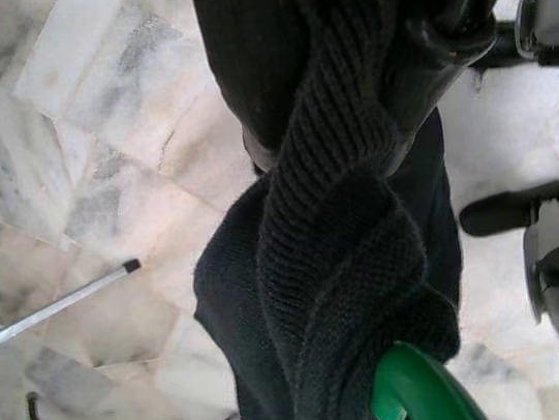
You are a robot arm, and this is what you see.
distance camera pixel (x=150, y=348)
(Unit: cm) 94.9 centimetres
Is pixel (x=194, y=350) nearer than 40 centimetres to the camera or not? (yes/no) No
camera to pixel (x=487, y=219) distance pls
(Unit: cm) 65.4 centimetres
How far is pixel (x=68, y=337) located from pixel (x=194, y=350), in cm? 32.6 centimetres
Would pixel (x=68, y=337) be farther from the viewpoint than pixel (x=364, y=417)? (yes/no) Yes
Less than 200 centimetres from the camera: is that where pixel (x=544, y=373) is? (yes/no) Yes
